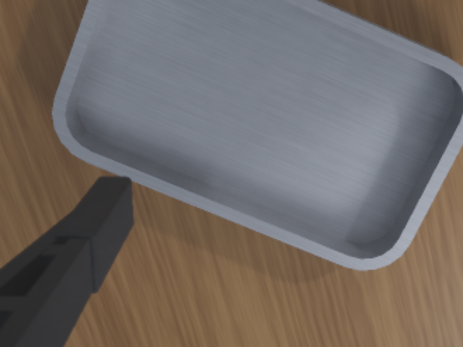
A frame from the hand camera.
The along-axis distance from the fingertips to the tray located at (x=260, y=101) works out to 0.218m.
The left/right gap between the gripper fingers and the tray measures 0.037m left.
